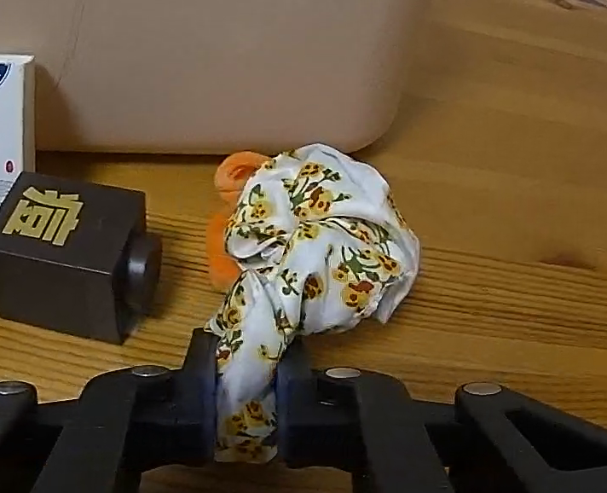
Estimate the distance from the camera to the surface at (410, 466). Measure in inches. 2.9 in.
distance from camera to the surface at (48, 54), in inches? 7.2 in.
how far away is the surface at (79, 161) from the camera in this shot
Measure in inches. 9.0 in.
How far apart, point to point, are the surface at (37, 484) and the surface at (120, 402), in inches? 0.9 in.
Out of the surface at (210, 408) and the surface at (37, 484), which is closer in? The surface at (37, 484).
